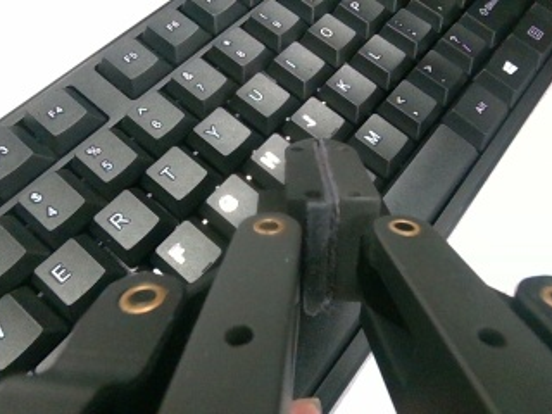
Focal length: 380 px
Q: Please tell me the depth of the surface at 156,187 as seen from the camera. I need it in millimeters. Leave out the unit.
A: 108
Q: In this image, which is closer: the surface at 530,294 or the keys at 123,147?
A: surface at 530,294
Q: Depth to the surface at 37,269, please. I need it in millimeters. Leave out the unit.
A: 97
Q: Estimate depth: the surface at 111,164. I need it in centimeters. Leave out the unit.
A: 10.8
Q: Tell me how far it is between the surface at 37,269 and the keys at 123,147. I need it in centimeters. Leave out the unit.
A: 4.0
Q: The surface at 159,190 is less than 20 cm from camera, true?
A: yes
